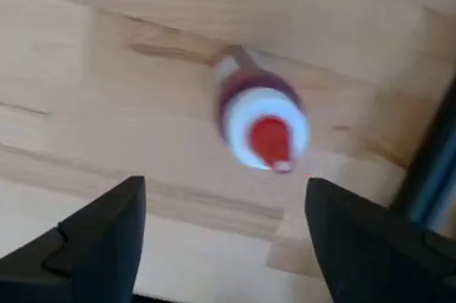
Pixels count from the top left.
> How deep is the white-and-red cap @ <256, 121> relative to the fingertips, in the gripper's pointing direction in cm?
3.3
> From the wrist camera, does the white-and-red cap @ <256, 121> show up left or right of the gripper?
right
